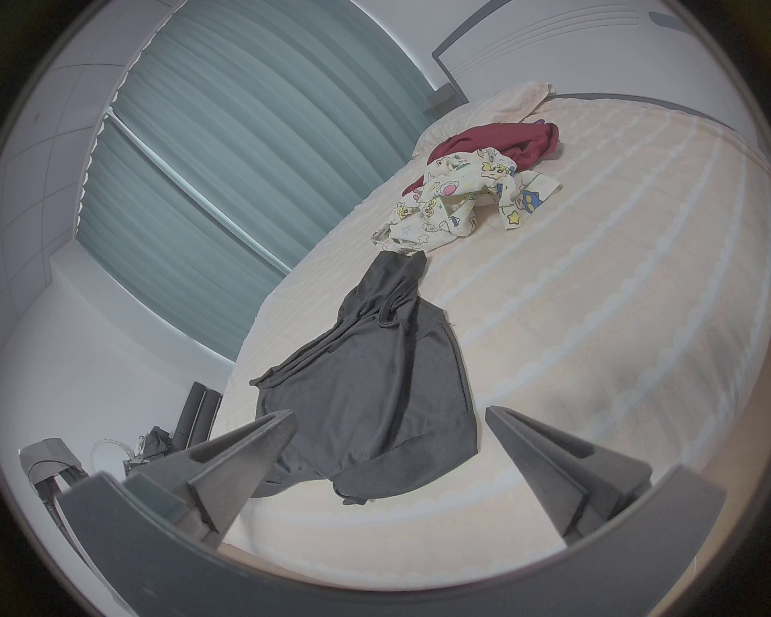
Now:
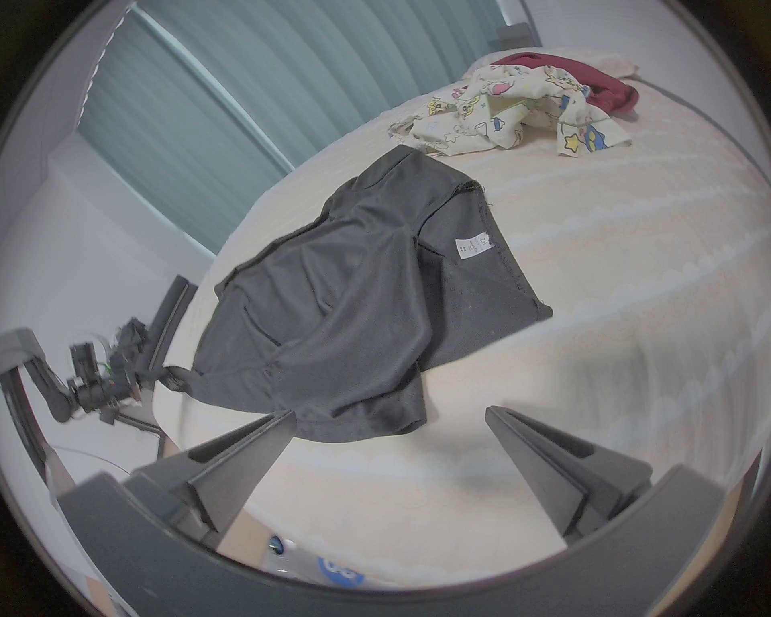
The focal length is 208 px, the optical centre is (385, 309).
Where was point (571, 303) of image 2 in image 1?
[537, 355]
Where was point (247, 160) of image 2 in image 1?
[245, 266]
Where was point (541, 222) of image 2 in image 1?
[505, 298]
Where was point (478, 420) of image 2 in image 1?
[497, 450]
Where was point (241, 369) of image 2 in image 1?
[303, 465]
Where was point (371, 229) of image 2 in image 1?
[385, 332]
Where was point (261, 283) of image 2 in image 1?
[298, 388]
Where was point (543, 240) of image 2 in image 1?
[509, 313]
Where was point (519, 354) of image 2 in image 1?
[511, 401]
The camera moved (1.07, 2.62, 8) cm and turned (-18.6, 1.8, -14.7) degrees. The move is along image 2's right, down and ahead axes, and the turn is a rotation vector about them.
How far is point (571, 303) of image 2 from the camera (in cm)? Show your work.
Match in image 1: (537, 355)
Lens distortion: too large to triangulate
Estimated depth ~ 11.0 cm
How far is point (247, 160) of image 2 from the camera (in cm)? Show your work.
Match in image 1: (245, 266)
Lens distortion: too large to triangulate
Estimated depth ~ 122.9 cm
